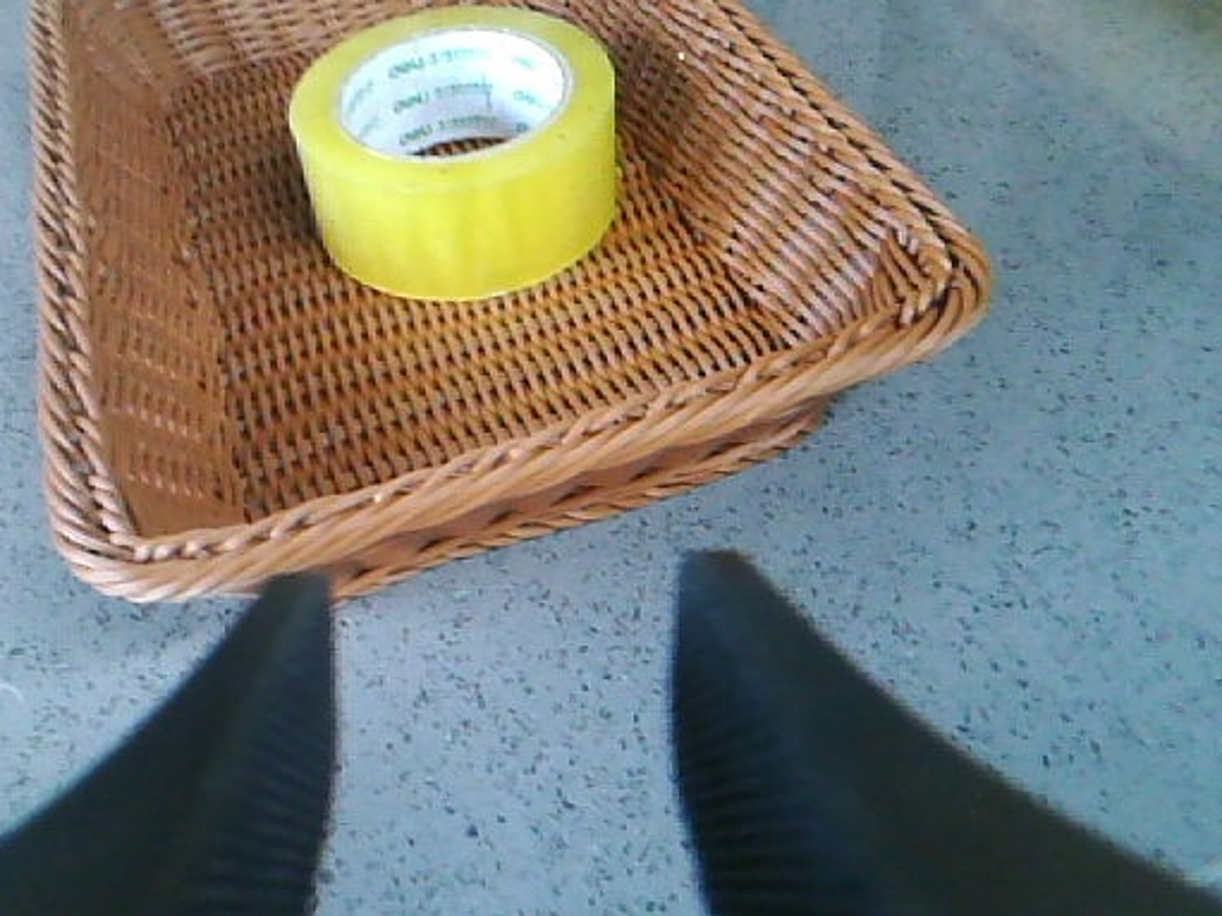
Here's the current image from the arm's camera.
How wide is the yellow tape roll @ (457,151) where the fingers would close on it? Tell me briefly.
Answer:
About 10.3 centimetres across.
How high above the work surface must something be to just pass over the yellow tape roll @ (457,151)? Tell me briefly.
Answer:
It reaches 6.0 centimetres.
